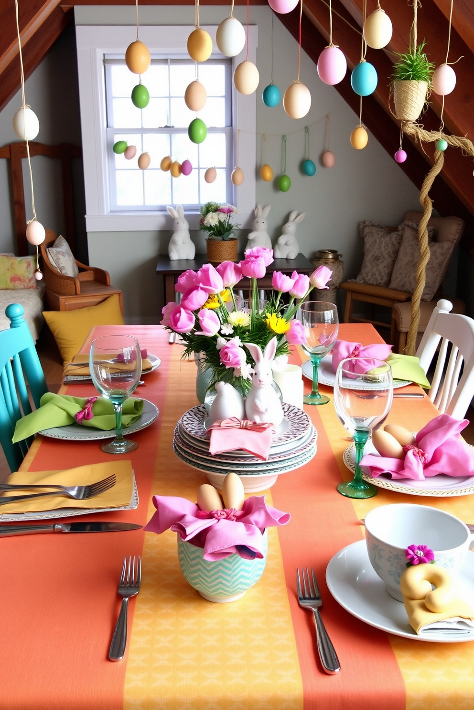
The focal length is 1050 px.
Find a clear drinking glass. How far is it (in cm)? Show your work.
Pixel: (361, 412)
Endpoints: (357, 497), (360, 359)
Size in the image = √((360 - 357)² + (497 - 359)²) = 138 px
Real size ≈ 23.9 cm
Depth = focal length · real size / size in the image = 1050 · 23.9 / 138 = 181.8 cm
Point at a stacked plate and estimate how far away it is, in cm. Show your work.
Pixel: (239, 459)
Endpoints: (174, 449), (315, 449)
Size in the image = 315 - 174 = 141 px
Real size ≈ 25.2 cm
Depth = focal length · real size / size in the image = 1050 · 25.2 / 141 = 187.7 cm
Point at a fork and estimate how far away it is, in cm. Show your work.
Pixel: (322, 634)
Endpoints: (302, 567), (333, 673)
Size in the image = √((333 - 302)² + (673 - 567)²) = 110 px
Real size ≈ 16.1 cm
Depth = focal length · real size / size in the image = 1050 · 16.1 / 110 = 153.7 cm
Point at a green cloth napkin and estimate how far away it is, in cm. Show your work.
Pixel: (69, 410)
Endpoints: (16, 423), (141, 407)
Size in the image = √((141 - 16)² + (423 - 407)²) = 126 px
Real size ≈ 26.3 cm
Depth = focal length · real size / size in the image = 1050 · 26.3 / 126 = 219.2 cm
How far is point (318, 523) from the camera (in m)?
1.800
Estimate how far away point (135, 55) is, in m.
2.221
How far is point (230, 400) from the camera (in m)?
1.899
